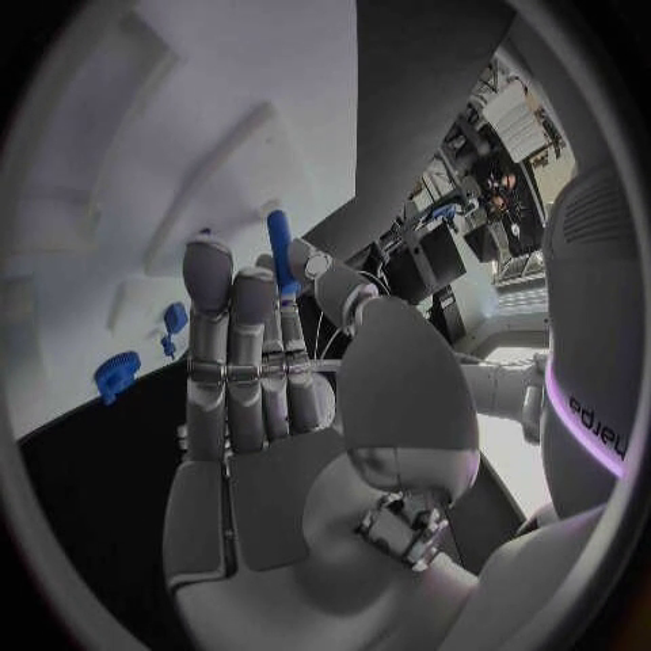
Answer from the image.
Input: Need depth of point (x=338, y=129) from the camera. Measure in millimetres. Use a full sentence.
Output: Point (x=338, y=129) lies at roughly 92mm from the camera.
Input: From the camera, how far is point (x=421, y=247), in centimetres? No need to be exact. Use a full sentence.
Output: The depth of point (x=421, y=247) is 106cm.
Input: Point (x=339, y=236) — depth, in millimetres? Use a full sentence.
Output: The depth of point (x=339, y=236) is 323mm.
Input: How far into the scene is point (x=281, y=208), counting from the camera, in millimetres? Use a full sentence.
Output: Point (x=281, y=208) is at a depth of 139mm.
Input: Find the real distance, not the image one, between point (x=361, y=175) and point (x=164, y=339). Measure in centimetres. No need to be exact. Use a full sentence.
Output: The distance separating point (x=361, y=175) and point (x=164, y=339) is roughly 26cm.
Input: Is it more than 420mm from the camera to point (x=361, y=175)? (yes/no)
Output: no
